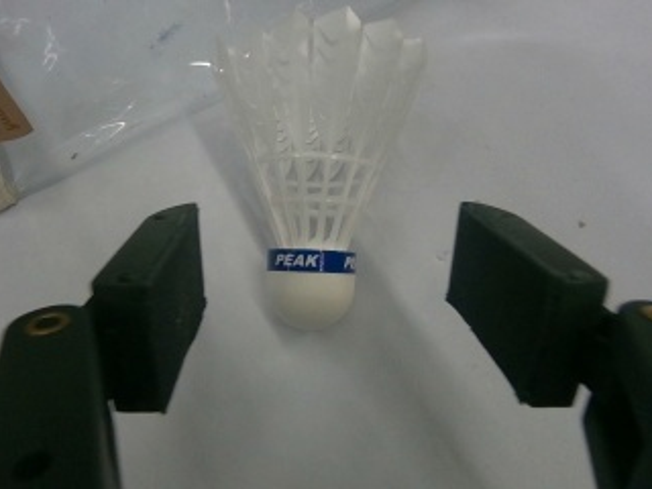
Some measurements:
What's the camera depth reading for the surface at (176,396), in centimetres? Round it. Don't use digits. Thirteen centimetres.
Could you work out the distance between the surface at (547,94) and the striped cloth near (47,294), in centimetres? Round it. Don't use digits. Can't see any striped cloth.
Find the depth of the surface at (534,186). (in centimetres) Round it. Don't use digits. Sixteen centimetres.
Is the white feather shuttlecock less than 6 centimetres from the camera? No.
